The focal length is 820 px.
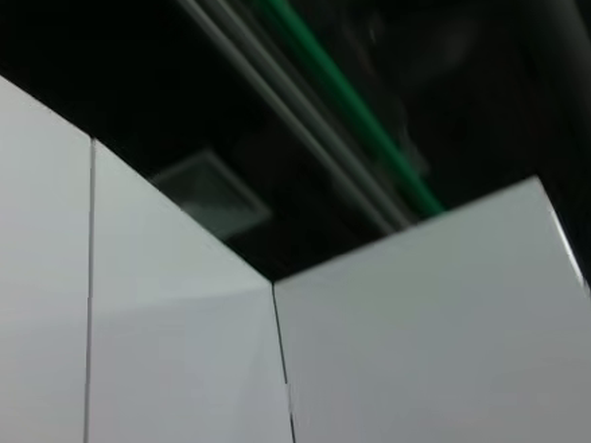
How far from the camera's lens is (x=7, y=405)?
0.642 meters

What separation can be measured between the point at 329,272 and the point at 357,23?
7.966 ft

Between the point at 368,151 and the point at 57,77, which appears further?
the point at 368,151

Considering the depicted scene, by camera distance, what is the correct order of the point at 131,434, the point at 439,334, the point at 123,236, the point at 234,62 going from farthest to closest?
the point at 234,62, the point at 439,334, the point at 123,236, the point at 131,434

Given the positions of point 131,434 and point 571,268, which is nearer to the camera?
point 131,434

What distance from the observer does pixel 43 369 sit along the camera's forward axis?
69.7 cm

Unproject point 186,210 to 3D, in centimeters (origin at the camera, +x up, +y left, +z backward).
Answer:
(4.8, 48.9, -365.3)

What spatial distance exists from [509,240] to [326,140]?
2.188m

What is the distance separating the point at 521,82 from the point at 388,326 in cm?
308.8

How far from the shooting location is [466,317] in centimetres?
106.1

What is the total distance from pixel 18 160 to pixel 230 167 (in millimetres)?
2646

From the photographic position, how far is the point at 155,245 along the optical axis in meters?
0.969

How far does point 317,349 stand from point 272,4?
70.12 inches

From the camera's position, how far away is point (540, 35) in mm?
3491

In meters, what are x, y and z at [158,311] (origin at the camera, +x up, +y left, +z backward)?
(-0.101, 0.153, -0.909)

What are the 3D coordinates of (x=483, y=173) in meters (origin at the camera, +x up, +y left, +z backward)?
(0.255, -0.978, -4.367)

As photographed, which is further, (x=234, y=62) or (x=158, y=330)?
(x=234, y=62)

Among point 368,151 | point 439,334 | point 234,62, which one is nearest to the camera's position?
point 439,334

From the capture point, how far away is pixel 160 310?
917 mm

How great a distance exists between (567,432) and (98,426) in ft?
1.686

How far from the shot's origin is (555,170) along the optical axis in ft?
14.746

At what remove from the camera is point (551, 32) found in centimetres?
346.6

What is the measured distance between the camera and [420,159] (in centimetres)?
387.1
